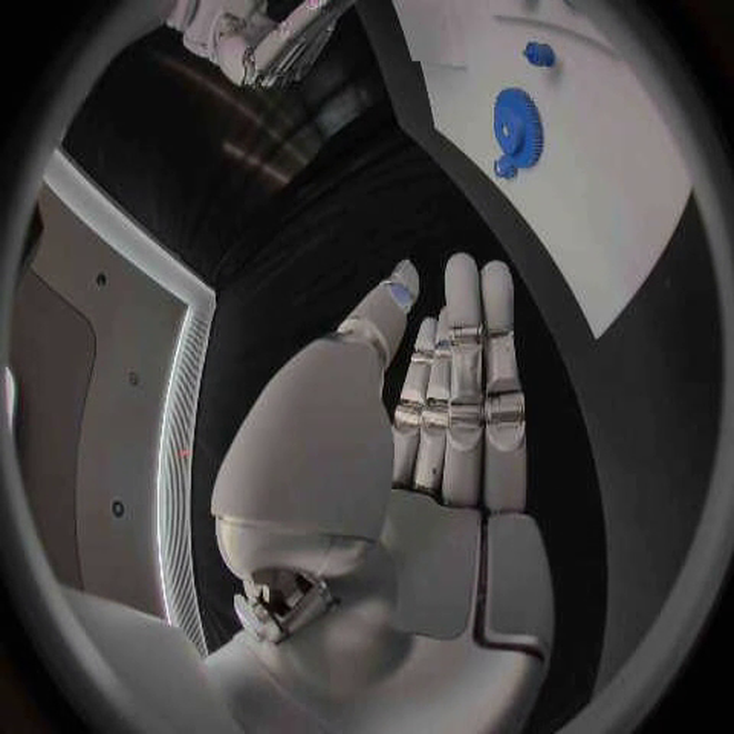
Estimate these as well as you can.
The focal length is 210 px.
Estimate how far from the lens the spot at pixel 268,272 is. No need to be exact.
I'd say 125cm.
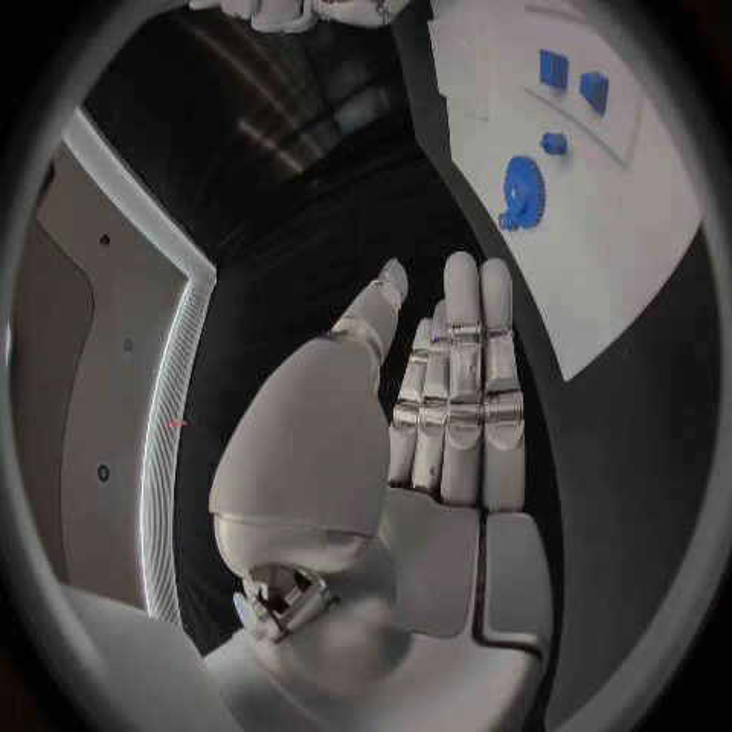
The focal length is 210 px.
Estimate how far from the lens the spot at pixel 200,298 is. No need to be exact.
I'd say 142cm.
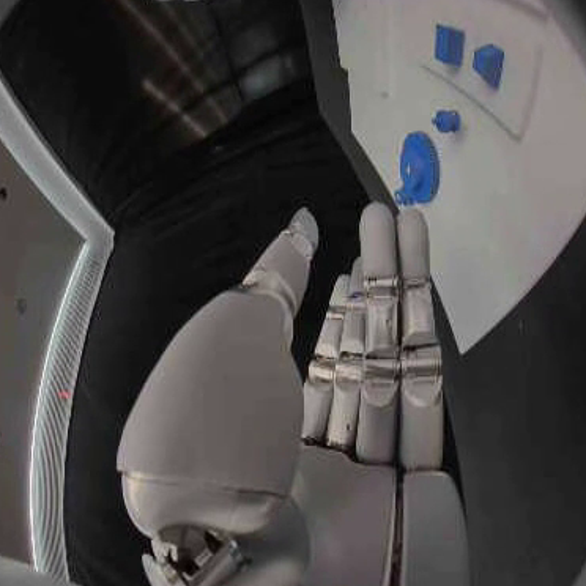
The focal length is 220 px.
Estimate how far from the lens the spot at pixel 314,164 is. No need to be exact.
I'd say 111cm.
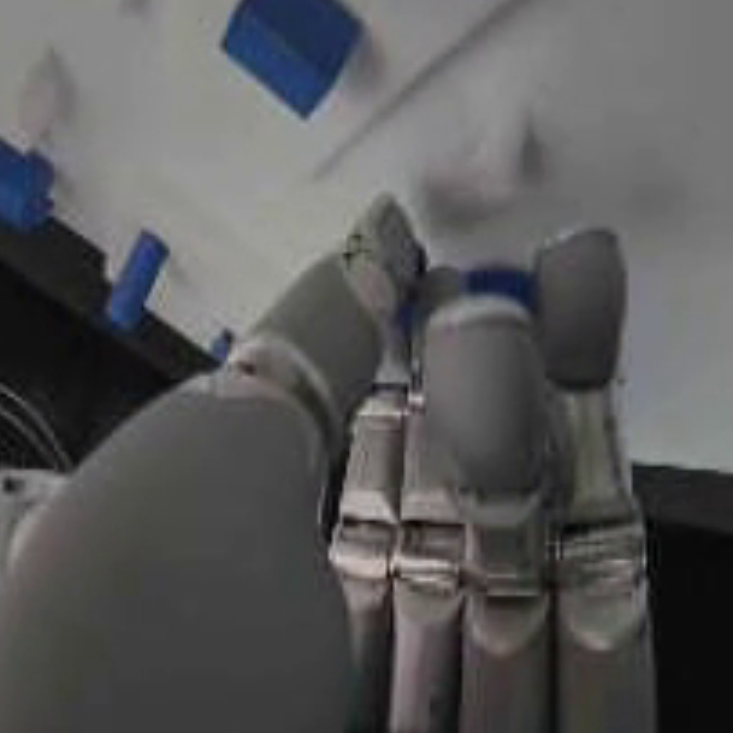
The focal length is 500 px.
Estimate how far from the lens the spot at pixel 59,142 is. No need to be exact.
I'd say 20cm.
